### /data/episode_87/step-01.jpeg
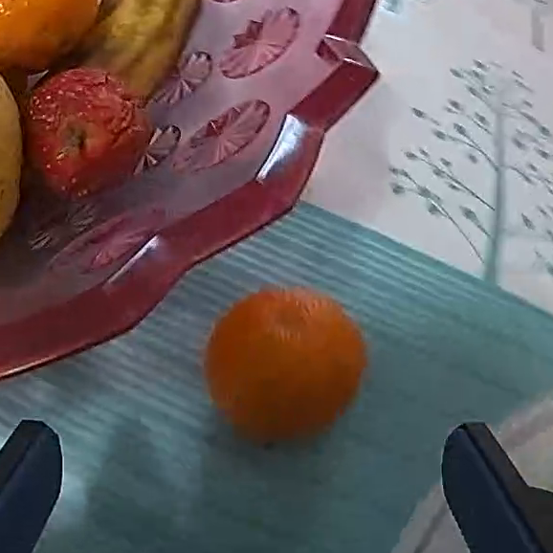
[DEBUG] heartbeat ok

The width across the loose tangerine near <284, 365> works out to 0.040 m.
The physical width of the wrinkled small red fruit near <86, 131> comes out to 0.031 m.
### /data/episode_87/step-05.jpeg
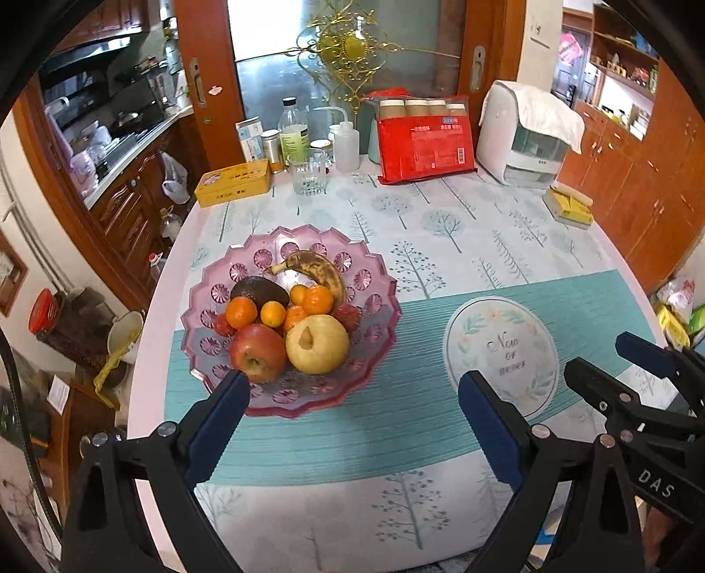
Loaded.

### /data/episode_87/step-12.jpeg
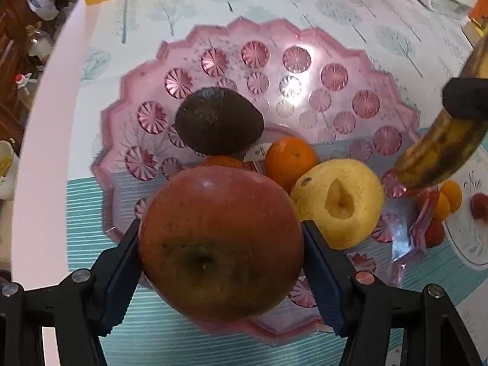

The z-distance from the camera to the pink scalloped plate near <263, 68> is 0.257 m.
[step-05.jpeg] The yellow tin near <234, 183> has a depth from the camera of 0.544 m.
